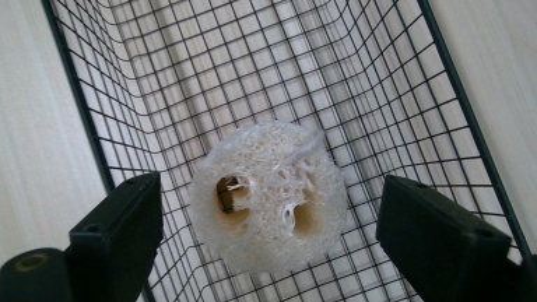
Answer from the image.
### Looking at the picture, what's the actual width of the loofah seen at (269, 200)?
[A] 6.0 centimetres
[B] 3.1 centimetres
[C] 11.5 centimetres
A

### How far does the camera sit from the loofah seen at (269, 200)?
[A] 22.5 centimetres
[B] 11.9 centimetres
B

